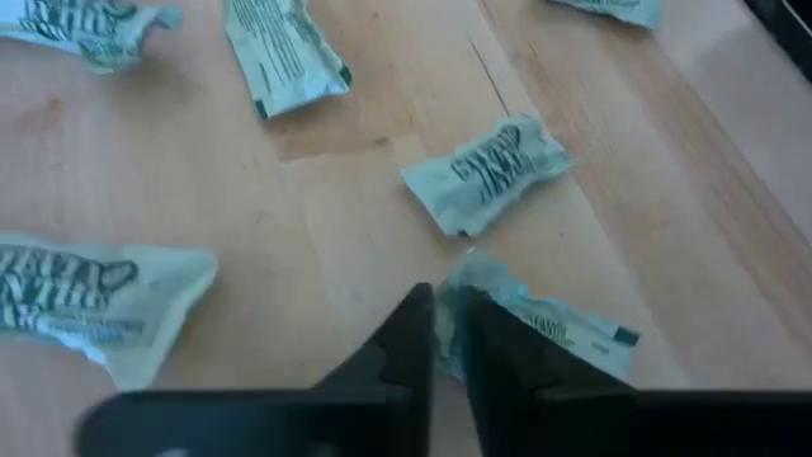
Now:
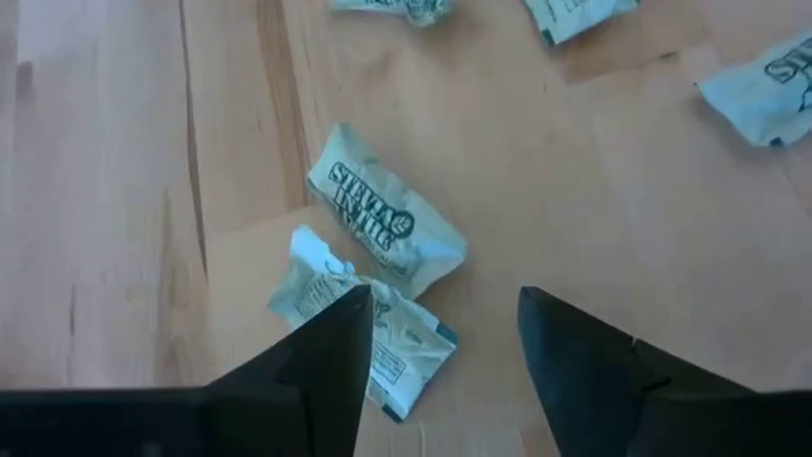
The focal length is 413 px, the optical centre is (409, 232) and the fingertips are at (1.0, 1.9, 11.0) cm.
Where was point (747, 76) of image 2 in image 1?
[439, 170]
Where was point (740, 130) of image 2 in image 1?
[435, 219]
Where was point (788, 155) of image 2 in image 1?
[476, 244]
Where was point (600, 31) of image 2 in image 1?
[318, 110]
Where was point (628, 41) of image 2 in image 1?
[346, 124]
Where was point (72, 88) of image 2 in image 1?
out of view
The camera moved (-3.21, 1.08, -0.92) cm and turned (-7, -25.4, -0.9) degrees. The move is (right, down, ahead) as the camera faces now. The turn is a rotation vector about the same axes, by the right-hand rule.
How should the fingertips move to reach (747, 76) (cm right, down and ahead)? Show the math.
Same point in image 1: (439, 170)
Lens distortion: small
With the camera's turn undone = (439, 170) rotated by (7, 25.4, 0.9) degrees = (649, 105)
Shift in x = 649 - 747 = -98 px
Pixels from centre = 649 - 409 = 240 px
Depth = (focal length * move right - pixels from centre * move ahead) / shift = (413 * (-3.21) - 240 * (-0.92)) / (-98) = (-1325.73 - (-220.8)) / (-98) = -1104.93 / (-98) = 11.3 cm
Right of the camera ~ 9.4 cm
Down from the camera ~ -4.3 cm
From the fingertips = (right, down, depth) - fingertips = (9.4, -4.3, 11.3) - (1.0, 1.9, 11.0) = (8.4, -6.2, 0.3) cm
Between the fingers? no
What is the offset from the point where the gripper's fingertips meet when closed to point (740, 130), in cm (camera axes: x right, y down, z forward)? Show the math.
Same point in image 1: (435, 219)
Lens distortion: small
With the camera's turn undone = (435, 219) rotated by (7, 25.4, 0.9) degrees = (641, 164)
Shift in x = 641 - 740 = -99 px
Pixels from centre = 641 - 409 = 232 px
Depth = (focal length * move right - pixels from centre * move ahead) / shift = (413 * (-3.21) - 232 * (-0.92)) / (-99) = (-1325.73 - (-213.44)) / (-99) = -1112.29 / (-99) = 11.2 cm
Right of the camera = (x - centre x) * depth / focal length = (740 - 409) * 11.2 / 413 = 9.0 cm
Down from the camera = (y - centre y) * depth / focal length = (130 - 232) * 11.2 / 413 = -2.8 cm
From the fingertips = (right, down, depth) - fingertips = (9.0, -2.8, 11.2) - (1.0, 1.9, 11.0) = (8.0, -4.7, 0.2) cm
Between the fingers? no
